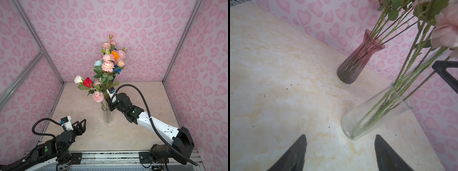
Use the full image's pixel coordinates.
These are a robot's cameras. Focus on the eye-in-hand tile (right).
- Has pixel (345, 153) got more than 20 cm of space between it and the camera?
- Yes.
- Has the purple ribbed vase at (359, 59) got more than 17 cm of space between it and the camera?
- Yes.
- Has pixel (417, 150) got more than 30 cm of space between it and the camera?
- Yes.
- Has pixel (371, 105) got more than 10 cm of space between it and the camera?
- Yes.
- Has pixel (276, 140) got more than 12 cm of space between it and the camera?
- Yes.
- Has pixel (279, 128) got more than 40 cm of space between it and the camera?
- No.
